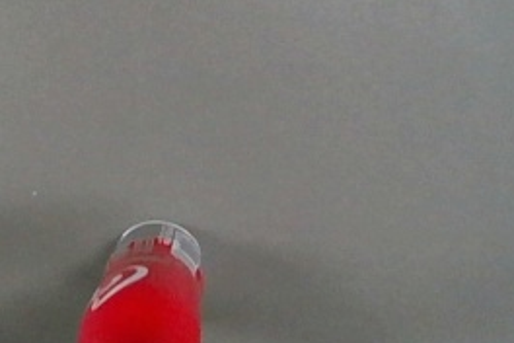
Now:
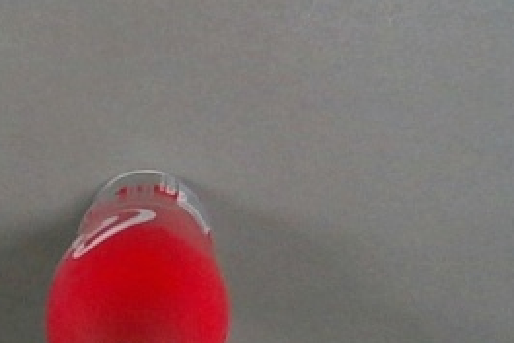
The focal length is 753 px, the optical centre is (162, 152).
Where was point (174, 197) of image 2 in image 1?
[168, 247]
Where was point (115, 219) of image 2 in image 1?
[120, 277]
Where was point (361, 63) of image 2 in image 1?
[307, 126]
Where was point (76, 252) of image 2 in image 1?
[94, 304]
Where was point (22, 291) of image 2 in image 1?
[70, 317]
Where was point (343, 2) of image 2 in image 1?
[289, 82]
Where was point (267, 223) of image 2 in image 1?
[248, 251]
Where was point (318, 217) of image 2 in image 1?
[286, 244]
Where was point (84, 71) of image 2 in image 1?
[99, 152]
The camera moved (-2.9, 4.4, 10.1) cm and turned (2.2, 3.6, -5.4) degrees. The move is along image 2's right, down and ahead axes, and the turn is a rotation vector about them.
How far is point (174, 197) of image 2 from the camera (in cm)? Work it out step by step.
In image 1: (168, 247)
Lens distortion: small
Corrected for the turn = (168, 247) rotated by (-2.2, -3.6, 5.4) degrees = (110, 275)
Shift in y = 275 - 197 = 78 px
Pixels from centre = 275 - 152 = 123 px
Depth = (focal length * move down - pixels from centre * move ahead) / shift = (753 * 4.4 - 123 * 10.1) / 78 = (3313.2 - 1242.3) / 78 = 2070.9 / 78 = 26.6 cm
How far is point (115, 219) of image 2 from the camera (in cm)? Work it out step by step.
In image 1: (120, 277)
Lens distortion: small
Corrected for the turn = (120, 277) rotated by (-2.2, -3.6, 5.4) degrees = (59, 301)
Shift in y = 301 - 219 = 82 px
Pixels from centre = 301 - 152 = 149 px
Depth = (focal length * move down - pixels from centre * move ahead) / shift = (753 * 4.4 - 149 * 10.1) / 82 = (3313.2 - 1504.9) / 82 = 1808.3 / 82 = 22.1 cm
